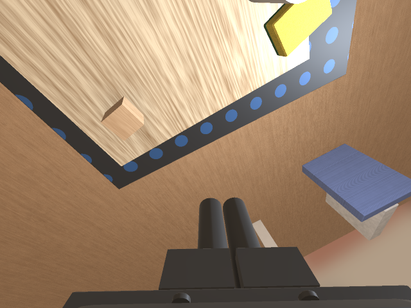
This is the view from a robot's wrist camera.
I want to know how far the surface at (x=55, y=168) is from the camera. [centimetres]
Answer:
112.0
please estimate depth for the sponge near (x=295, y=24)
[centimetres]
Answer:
27.0
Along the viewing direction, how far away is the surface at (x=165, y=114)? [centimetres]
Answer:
31.4
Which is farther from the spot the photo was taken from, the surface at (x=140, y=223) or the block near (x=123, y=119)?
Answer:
surface at (x=140, y=223)
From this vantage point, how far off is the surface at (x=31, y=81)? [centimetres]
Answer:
23.5
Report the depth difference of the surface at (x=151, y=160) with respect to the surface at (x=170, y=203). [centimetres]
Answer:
-124.9
